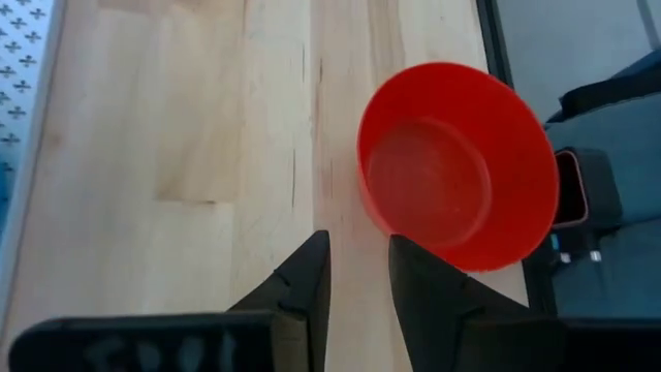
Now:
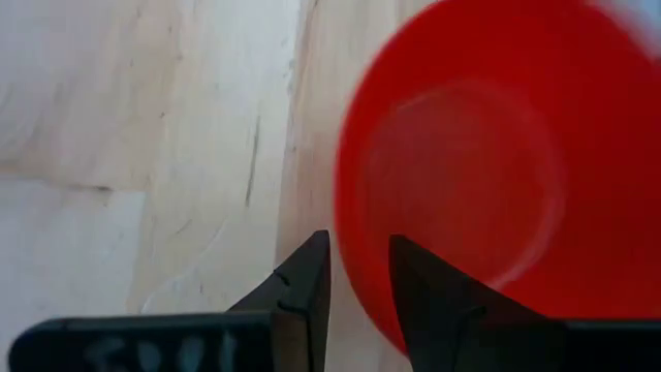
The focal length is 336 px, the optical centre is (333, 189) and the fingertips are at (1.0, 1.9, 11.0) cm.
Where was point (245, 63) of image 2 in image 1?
[282, 120]
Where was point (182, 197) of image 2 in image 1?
[255, 205]
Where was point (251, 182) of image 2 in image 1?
[294, 192]
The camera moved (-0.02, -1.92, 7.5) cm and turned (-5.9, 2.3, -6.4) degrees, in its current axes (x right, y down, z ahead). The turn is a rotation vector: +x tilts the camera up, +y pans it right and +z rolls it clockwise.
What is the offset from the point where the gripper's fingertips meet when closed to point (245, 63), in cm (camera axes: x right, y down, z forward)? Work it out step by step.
Same point in image 1: (282, 120)
Lens distortion: small
Without the rotation = (282, 120) rotated by (5.9, -2.3, 6.4) degrees = (277, 76)
Parallax in x = 277 - 245 = 32 px
Pixels from centre = 277 - 333 = -56 px
Depth = (focal length × move right - pixels from centre × move ahead) / parallax = (336 × (-0.02) - (-56) × 7.5) / 32 = (-6.72 - (-420)) / 32 = 413.28 / 32 = 12.9 cm
Right of the camera = (x - centre x) × depth / focal length = (245 - 333) × 12.9 / 336 = -3.4 cm
Down from the camera = (y - centre y) × depth / focal length = (63 - 189) × 12.9 / 336 = -4.8 cm
From the fingertips = (right, down, depth) - fingertips = (-3.4, -4.8, 12.9) - (1.0, 1.9, 11.0) = (-4.4, -6.7, 1.9) cm
Between the fingers? no
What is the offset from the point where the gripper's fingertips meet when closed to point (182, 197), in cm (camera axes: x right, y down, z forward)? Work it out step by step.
Same point in image 1: (255, 205)
Lens distortion: small
Without the rotation = (255, 205) rotated by (5.9, -2.3, 6.4) degrees = (241, 161)
Parallax in x = 241 - 182 = 59 px
Pixels from centre = 241 - 333 = -92 px
Depth = (focal length × move right - pixels from centre × move ahead) / parallax = (336 × (-0.02) - (-92) × 7.5) / 59 = (-6.72 - (-690)) / 59 = 683.28 / 59 = 11.6 cm
Right of the camera = (x - centre x) × depth / focal length = (182 - 333) × 11.6 / 336 = -5.2 cm
Down from the camera = (y - centre y) × depth / focal length = (197 - 189) × 11.6 / 336 = 0.3 cm
From the fingertips = (right, down, depth) - fingertips = (-5.2, 0.3, 11.6) - (1.0, 1.9, 11.0) = (-6.2, -1.6, 0.6) cm
Between the fingers? no
